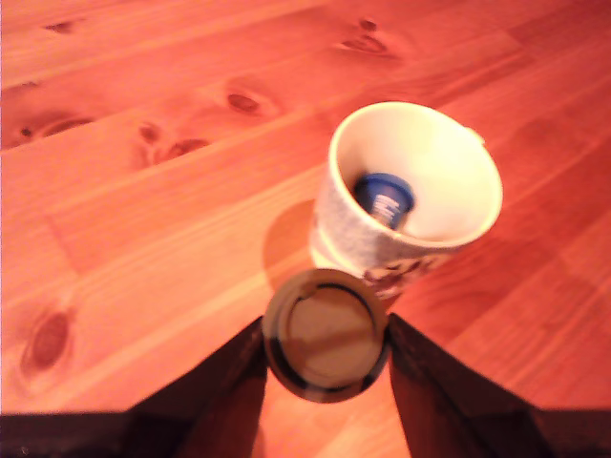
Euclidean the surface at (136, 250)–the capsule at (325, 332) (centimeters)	15.9
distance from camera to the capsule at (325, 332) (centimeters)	11.6
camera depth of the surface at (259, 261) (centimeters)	25.1
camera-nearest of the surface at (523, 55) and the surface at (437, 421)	surface at (437, 421)
